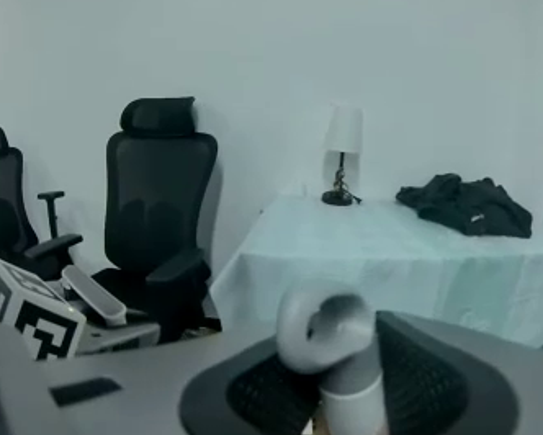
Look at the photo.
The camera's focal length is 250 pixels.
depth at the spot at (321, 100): 95 cm
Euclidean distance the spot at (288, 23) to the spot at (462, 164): 103 cm
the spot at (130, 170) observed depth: 104 cm
